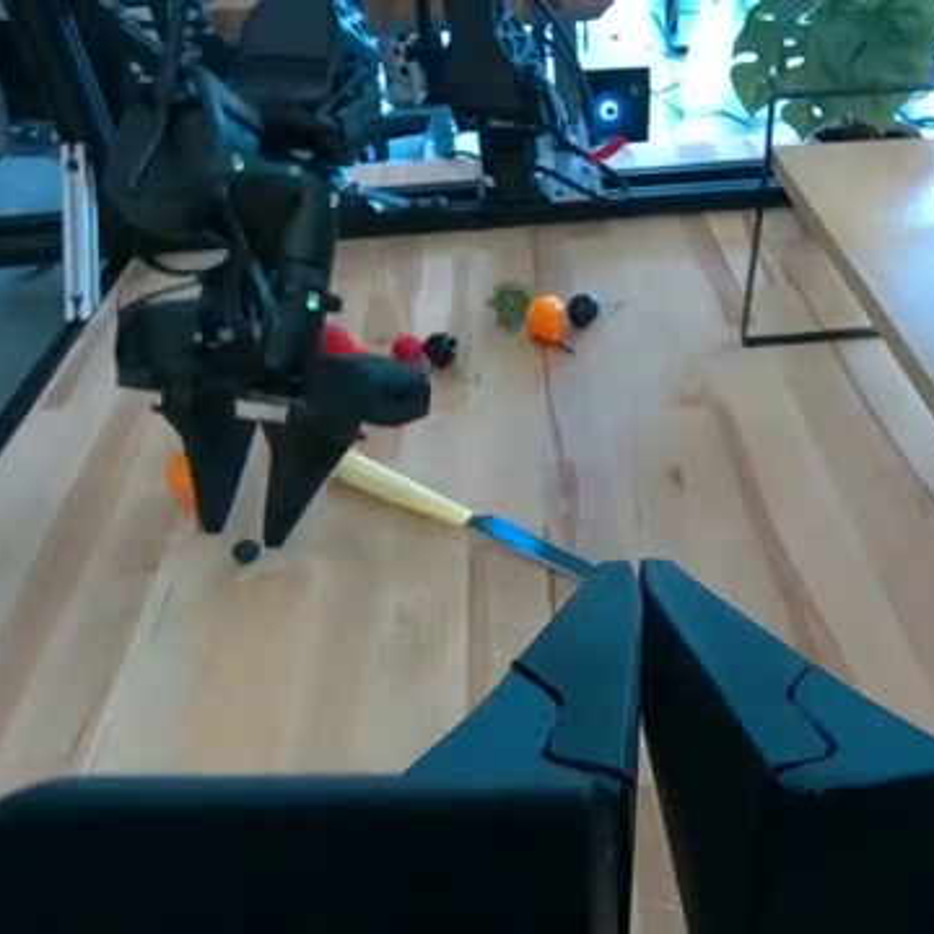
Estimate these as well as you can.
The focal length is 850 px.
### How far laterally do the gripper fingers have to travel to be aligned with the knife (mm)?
113 to the left

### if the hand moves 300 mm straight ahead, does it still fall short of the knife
yep

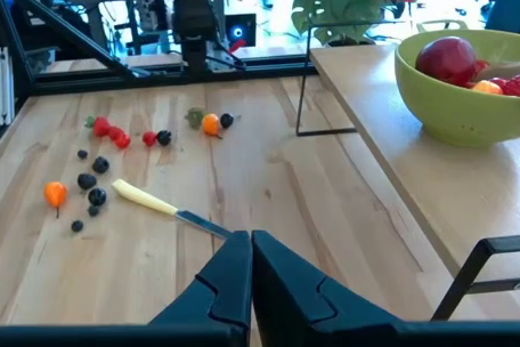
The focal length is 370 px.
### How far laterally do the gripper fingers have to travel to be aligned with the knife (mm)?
144 to the left

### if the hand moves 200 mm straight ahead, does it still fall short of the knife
yep

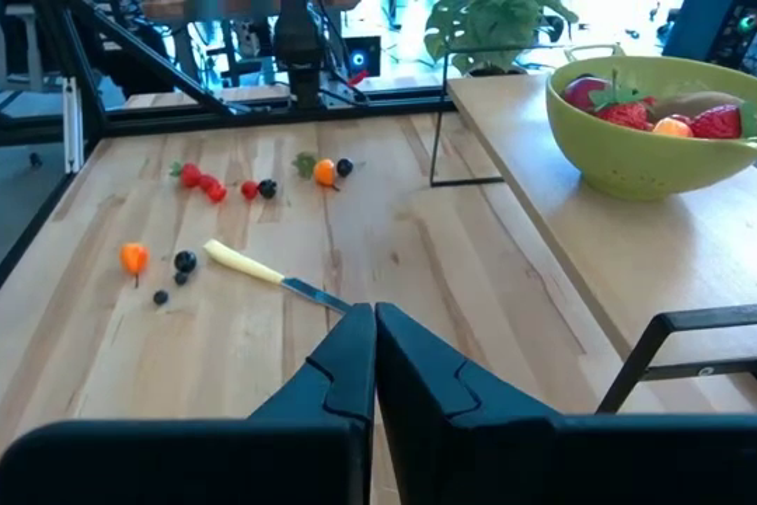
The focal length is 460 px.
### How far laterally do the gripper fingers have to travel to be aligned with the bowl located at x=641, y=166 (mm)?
181 to the right

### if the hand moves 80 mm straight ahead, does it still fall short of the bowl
yep

